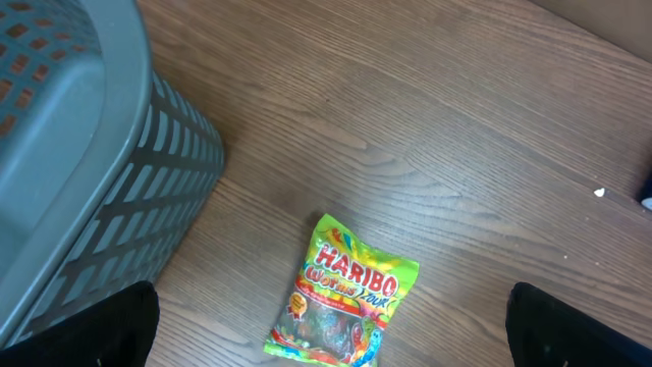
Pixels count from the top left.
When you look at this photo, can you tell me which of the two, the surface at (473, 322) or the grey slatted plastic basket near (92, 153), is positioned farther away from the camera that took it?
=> the surface at (473, 322)
